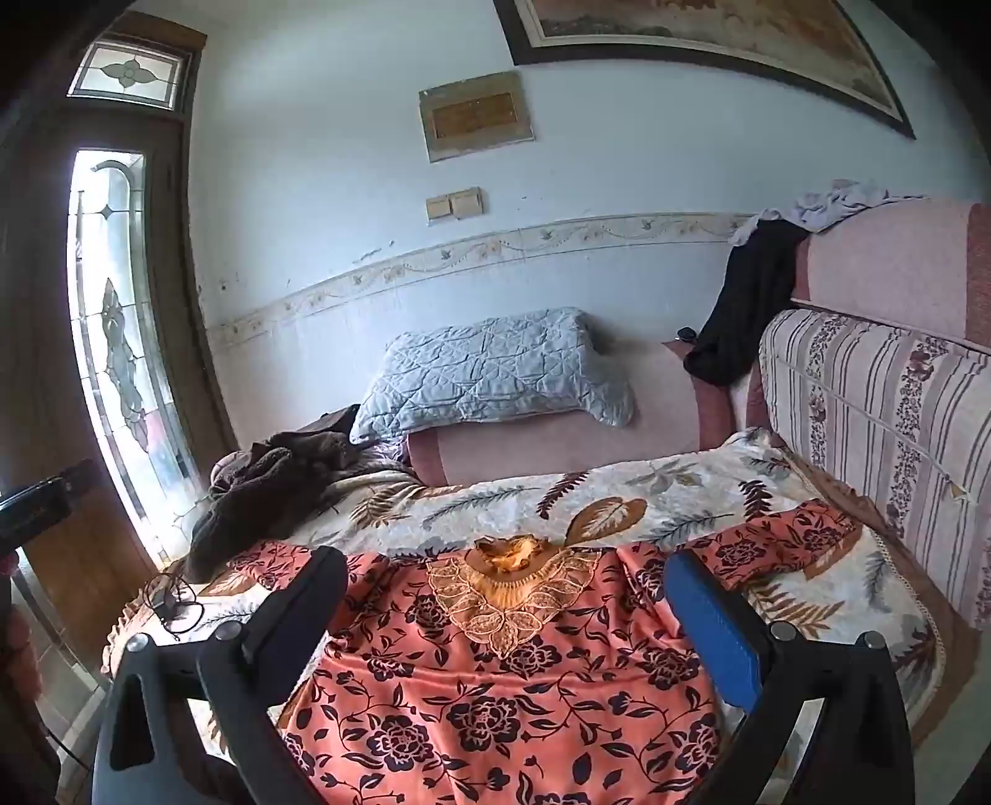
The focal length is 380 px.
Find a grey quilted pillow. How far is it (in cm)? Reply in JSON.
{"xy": [493, 370], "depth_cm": 82.2}
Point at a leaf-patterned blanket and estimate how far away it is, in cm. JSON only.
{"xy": [672, 501], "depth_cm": 64.3}
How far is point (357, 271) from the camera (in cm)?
107.2
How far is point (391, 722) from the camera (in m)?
0.32
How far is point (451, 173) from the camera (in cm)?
93.5
